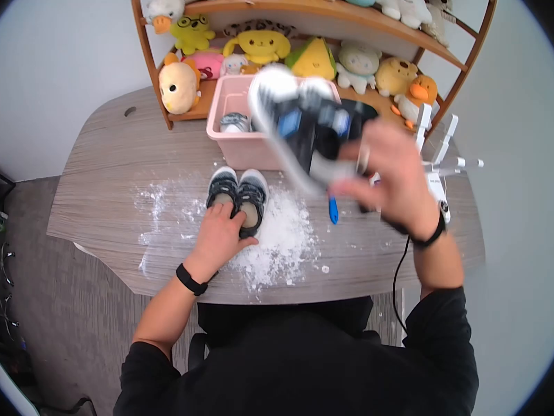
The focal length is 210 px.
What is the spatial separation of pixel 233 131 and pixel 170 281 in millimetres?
341

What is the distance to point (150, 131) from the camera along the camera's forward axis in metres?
0.608

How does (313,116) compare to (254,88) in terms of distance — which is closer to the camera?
(313,116)

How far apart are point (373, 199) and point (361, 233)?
37.1 cm

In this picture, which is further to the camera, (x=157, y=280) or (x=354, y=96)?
(x=354, y=96)

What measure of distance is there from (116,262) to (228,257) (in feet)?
1.169

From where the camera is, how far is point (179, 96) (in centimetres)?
50.0

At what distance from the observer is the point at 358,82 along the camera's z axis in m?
0.704

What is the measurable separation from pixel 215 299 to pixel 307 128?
0.440 meters

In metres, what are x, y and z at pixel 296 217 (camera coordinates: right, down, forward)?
(0.051, 0.024, 0.557)

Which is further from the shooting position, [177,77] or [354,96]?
[354,96]

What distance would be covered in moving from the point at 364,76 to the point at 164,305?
96.5 centimetres

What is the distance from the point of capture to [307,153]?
0.205 metres

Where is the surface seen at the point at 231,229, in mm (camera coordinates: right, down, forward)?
(-91, 44, 419)

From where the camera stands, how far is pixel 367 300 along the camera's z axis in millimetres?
614

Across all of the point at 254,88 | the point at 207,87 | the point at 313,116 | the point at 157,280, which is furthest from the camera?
the point at 207,87

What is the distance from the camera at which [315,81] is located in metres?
0.259

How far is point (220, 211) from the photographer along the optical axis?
447 mm

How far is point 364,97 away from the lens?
0.730 meters

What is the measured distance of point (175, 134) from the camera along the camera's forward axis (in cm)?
60.9

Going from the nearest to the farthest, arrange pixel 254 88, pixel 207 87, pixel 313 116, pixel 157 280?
pixel 313 116 < pixel 254 88 < pixel 157 280 < pixel 207 87

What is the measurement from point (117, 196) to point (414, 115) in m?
1.090

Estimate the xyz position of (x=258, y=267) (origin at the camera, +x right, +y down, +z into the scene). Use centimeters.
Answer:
(-4.4, 14.4, 50.3)
